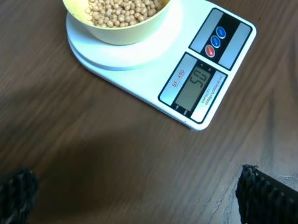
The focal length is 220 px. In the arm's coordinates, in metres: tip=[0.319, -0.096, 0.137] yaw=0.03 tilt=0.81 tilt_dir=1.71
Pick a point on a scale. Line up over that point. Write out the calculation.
Scale: at (144, 84)
Spot straight below the gripper: (152, 183)
Gap right in the image ≈ -0.007 m
Gap up in the image ≈ 0.104 m
Image right, in the arm's axes = (cos(yaw), sin(yaw)) = (cos(0.03), sin(0.03)) = (1.000, 0.030)
Image up, in the arm's axes = (-sin(yaw), cos(yaw)) = (-0.030, 1.000)
Move = gap right × image right + gap up × image up = -0.007 × (1.000, 0.030) + 0.104 × (-0.030, 1.000) = (-0.010, 0.104) m
Goal = tip + move = (0.319, -0.096) + (-0.010, 0.104) = (0.309, 0.008) m
Distance to move = √((-0.010)² + 0.104²) = 0.104 m
Already lined up (within 0.02 m)? 0.104 ≥ 0.02, so no
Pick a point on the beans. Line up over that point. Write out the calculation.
Beans: at (124, 1)
Spot straight below the gripper: (152, 183)
Gap right in the image ≈ -0.027 m
Gap up in the image ≈ 0.198 m
Image right, in the arm's axes = (cos(yaw), sin(yaw)) = (cos(0.03), sin(0.03)) = (1.000, 0.030)
Image up, in the arm's axes = (-sin(yaw), cos(yaw)) = (-0.030, 1.000)
Move = gap right × image right + gap up × image up = -0.027 × (1.000, 0.030) + 0.198 × (-0.030, 1.000) = (-0.033, 0.197) m
Goal = tip + move = (0.319, -0.096) + (-0.033, 0.197) = (0.286, 0.101) m
Distance to move = √((-0.033)² + 0.197²) = 0.200 m
Already lined up (within 0.02 m)? 0.200 ≥ 0.02, so no
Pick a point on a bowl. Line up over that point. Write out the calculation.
Bowl: at (124, 34)
Spot straight below the gripper: (152, 183)
Gap right in the image ≈ -0.022 m
Gap up in the image ≈ 0.136 m
Image right, in the arm's axes = (cos(yaw), sin(yaw)) = (cos(0.03), sin(0.03)) = (1.000, 0.030)
Image up, in the arm's axes = (-sin(yaw), cos(yaw)) = (-0.030, 1.000)
Move = gap right × image right + gap up × image up = -0.022 × (1.000, 0.030) + 0.136 × (-0.030, 1.000) = (-0.026, 0.135) m
Goal = tip + move = (0.319, -0.096) + (-0.026, 0.135) = (0.293, 0.039) m
Distance to move = √((-0.026)² + 0.135²) = 0.137 m
Already lined up (within 0.02 m)? 0.137 ≥ 0.02, so no
